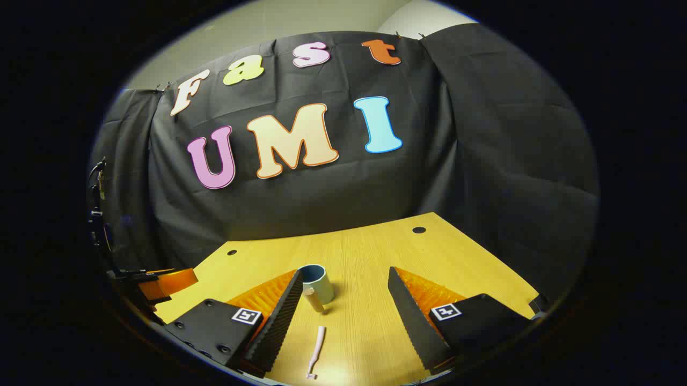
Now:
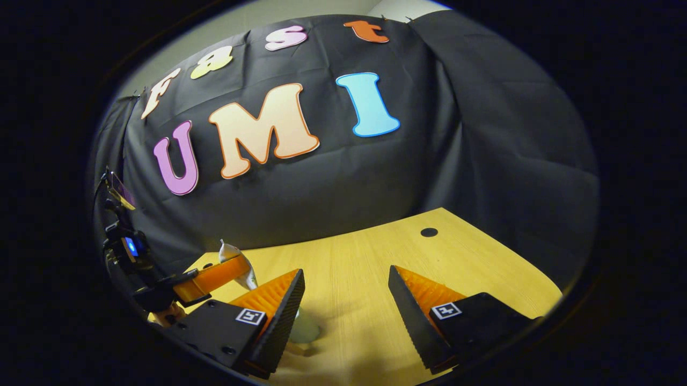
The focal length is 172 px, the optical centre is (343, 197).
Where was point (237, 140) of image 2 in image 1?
[272, 148]
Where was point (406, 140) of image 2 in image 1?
[406, 156]
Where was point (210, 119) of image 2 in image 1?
[248, 127]
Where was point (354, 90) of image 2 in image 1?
[368, 113]
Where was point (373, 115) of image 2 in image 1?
[382, 135]
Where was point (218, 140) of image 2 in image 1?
[255, 145]
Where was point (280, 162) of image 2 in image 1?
[307, 168]
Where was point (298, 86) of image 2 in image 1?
[323, 106]
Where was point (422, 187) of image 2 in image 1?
[418, 195]
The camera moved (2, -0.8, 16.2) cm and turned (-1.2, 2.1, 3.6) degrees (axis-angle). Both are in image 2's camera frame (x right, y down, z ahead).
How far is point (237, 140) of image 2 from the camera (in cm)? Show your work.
In image 1: (272, 148)
Lens distortion: too large to triangulate
Estimated depth ≈ 47.7 cm
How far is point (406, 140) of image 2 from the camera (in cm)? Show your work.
In image 1: (406, 156)
Lens distortion: too large to triangulate
Estimated depth ≈ 53.7 cm
